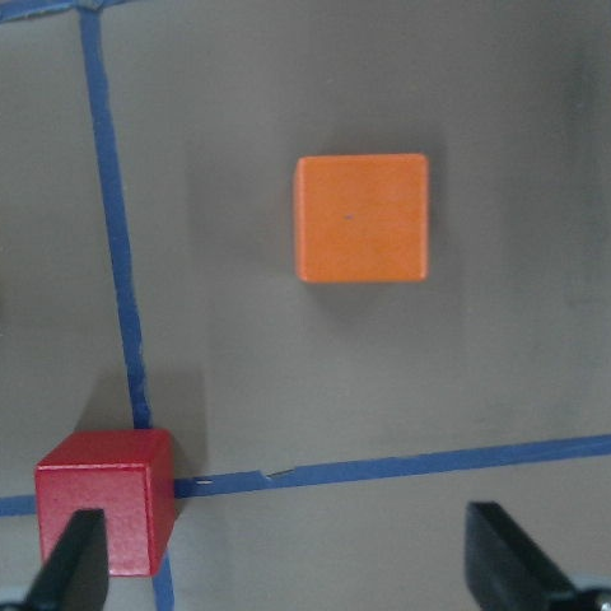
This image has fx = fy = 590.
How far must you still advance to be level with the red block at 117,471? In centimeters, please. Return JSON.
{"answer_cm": 8.0}
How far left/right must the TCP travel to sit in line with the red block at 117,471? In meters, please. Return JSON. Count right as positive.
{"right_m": -0.061}
